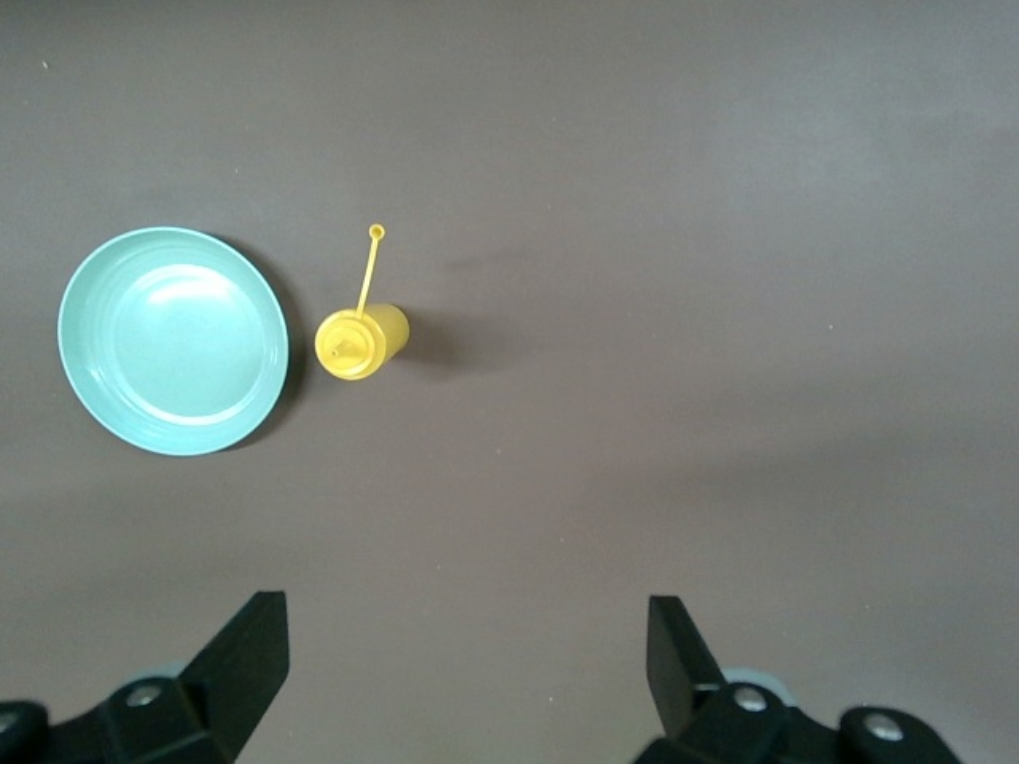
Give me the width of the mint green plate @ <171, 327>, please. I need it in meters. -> About 0.195 meters.
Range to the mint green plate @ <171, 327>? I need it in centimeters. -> It's 54.5 centimeters away.
